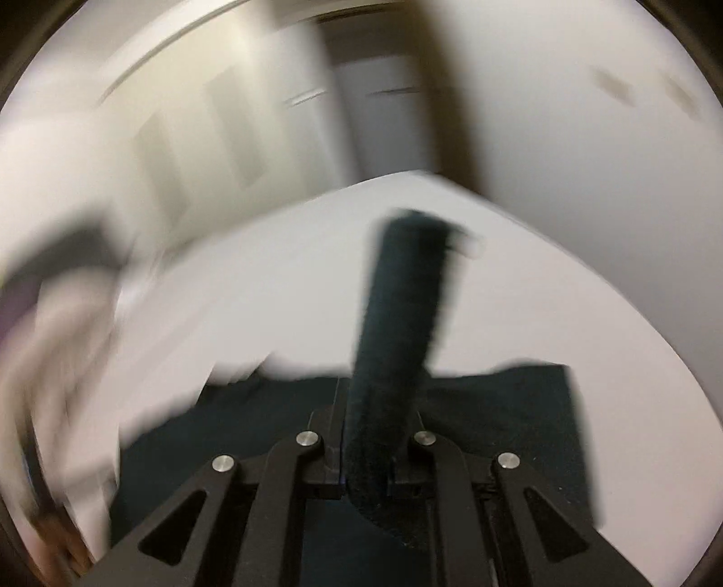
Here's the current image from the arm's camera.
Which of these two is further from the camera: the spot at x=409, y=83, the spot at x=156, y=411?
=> Looks like the spot at x=409, y=83.
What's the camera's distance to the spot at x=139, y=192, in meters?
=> 1.57 m, roughly.
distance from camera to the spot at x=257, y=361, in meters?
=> Around 0.36 m.
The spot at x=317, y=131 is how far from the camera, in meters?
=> About 2.03 m.
